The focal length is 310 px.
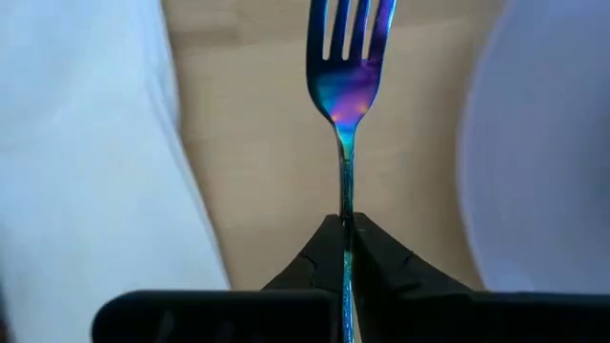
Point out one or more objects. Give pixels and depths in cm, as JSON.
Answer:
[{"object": "iridescent fork", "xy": [348, 86], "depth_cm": 9.8}]

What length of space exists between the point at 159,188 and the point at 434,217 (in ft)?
0.489

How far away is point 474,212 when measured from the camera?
16.0 centimetres

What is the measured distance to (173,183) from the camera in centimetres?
16.6

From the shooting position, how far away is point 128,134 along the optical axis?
16.7cm

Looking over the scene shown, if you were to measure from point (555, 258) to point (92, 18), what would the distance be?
28.0 centimetres

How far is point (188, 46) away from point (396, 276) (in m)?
0.171

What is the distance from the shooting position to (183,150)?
0.170m

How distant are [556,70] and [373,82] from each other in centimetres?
13.2

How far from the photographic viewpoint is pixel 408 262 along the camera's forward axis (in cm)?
6.9

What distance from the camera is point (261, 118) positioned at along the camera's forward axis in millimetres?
172

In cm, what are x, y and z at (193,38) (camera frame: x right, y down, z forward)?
(-6.5, -7.8, 17.6)

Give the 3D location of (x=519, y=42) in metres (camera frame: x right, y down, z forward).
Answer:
(0.112, -0.070, 0.161)

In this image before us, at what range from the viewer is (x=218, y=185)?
171 mm

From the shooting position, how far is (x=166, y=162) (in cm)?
16.6
